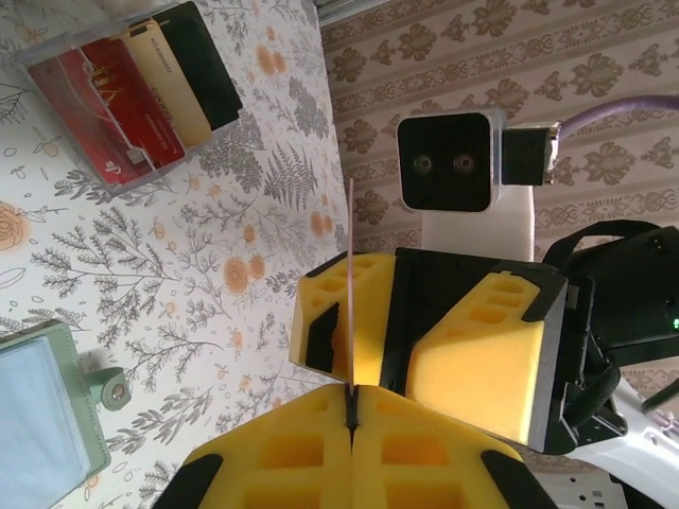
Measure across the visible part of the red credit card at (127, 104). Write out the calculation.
Real size ≈ 3.1 cm
Edge pixels: (112, 113), (151, 91)
Size in pixels = √((151 − 112)² + (113 − 91)²) = 45 px
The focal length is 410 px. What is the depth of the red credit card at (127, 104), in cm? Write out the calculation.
Depth = focal length × real size ÷ size in pixels = 410 × 3.1 ÷ 45 = 28.2 cm
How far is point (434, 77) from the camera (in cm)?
74.5
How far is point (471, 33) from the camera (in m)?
0.714
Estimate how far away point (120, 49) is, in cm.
28.0
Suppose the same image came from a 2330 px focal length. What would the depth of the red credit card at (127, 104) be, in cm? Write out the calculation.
Depth = focal length × real size ÷ size in pixels = 2330 × 3.1 ÷ 45 = 160.5 cm
